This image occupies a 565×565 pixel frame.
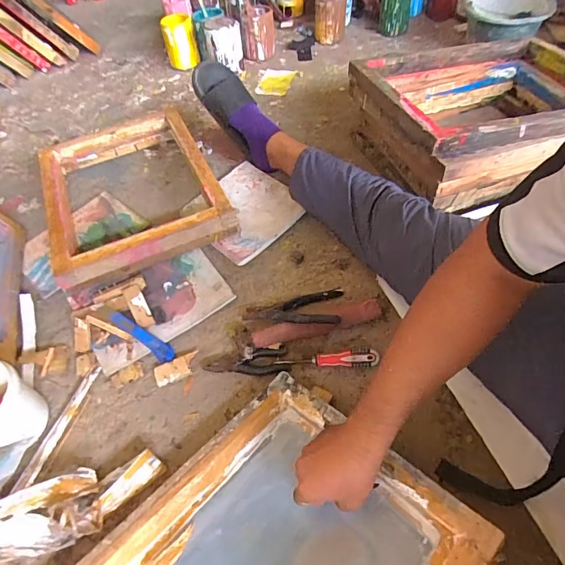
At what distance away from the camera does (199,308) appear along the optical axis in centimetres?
78.1

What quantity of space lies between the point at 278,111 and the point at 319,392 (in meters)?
0.81

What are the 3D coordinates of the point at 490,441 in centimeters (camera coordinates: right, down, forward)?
(28.5, 21.9, 56.5)

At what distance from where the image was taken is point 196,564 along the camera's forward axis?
51.9 centimetres

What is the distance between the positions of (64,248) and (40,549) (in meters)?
0.49

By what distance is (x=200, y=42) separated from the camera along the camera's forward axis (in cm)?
123.1

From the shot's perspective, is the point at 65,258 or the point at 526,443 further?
the point at 65,258

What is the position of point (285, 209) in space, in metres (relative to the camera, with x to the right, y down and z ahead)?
(0.006, -0.158, 0.896)

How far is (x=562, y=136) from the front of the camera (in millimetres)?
742

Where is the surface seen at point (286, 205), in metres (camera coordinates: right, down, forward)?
(0.010, -0.170, 0.903)

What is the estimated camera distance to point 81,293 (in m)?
0.80

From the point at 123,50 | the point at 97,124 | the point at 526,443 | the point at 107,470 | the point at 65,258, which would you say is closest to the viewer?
the point at 526,443

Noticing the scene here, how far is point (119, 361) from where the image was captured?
0.72m

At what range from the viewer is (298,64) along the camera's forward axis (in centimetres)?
127.4

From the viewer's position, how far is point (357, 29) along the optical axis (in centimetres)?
135.8

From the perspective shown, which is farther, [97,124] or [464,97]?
[97,124]

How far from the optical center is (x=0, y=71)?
4.047ft

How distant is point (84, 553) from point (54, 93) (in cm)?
123.3

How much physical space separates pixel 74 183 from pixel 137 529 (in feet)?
2.54

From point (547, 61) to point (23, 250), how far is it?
1252mm

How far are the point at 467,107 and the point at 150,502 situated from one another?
3.592ft

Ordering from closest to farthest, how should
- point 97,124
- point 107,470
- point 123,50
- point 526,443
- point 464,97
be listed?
point 526,443, point 107,470, point 464,97, point 97,124, point 123,50

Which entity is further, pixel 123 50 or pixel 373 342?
pixel 123 50
